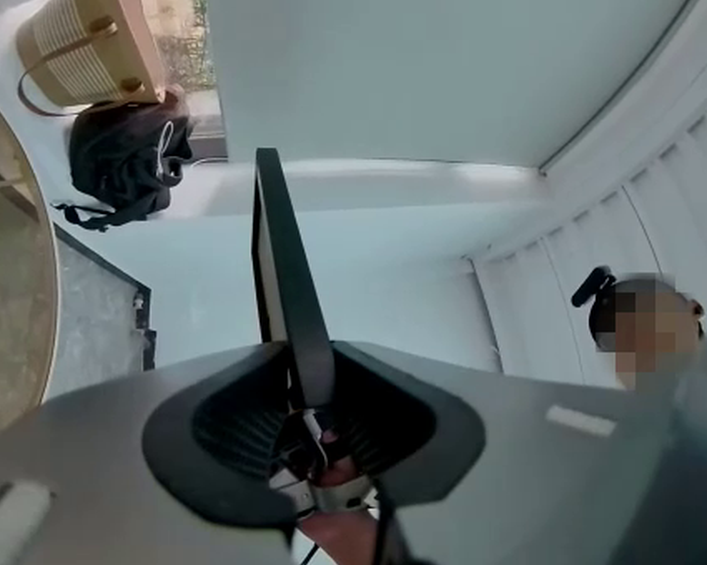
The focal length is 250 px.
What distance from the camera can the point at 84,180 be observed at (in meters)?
0.372

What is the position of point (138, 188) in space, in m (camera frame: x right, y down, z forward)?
(-0.548, -0.218, 0.470)

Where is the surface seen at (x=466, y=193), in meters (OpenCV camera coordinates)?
(0.547, -0.398, 1.108)

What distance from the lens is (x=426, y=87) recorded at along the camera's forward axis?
2.080 ft

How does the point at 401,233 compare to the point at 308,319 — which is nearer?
the point at 308,319

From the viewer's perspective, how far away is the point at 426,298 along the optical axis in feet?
7.062

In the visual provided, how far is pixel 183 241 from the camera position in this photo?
0.854 meters

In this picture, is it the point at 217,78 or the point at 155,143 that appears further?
the point at 217,78

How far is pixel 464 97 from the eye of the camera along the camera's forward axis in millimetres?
702

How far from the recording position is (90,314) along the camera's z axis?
2.810ft

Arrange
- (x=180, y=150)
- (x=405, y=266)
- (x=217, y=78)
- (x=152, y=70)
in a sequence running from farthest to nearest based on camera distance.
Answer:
(x=405, y=266)
(x=180, y=150)
(x=217, y=78)
(x=152, y=70)

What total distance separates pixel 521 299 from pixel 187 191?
2.536m

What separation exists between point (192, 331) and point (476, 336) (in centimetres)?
228.7

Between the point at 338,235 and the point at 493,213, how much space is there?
87.7cm

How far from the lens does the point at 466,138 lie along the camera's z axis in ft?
3.104

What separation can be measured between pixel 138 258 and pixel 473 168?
1.728 m

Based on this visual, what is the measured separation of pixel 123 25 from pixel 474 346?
8.889 feet

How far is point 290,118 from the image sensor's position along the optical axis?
2.121 ft

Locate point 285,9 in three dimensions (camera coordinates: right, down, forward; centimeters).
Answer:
(-12.5, -57.4, 32.1)

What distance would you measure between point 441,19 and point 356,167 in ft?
2.016

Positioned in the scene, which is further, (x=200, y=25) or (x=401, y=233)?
(x=401, y=233)

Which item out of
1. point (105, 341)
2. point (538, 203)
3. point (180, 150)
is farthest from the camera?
point (538, 203)

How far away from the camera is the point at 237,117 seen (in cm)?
58.1
